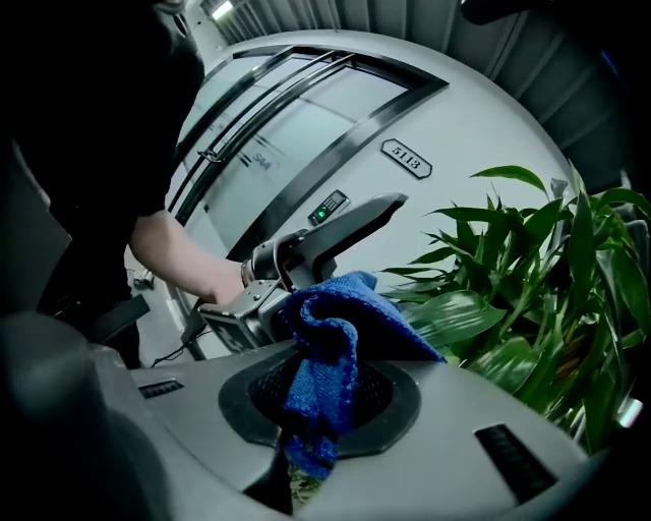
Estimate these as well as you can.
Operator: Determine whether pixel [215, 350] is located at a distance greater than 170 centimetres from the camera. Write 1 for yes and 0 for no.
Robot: 0
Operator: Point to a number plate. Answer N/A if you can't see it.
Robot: [408, 159]
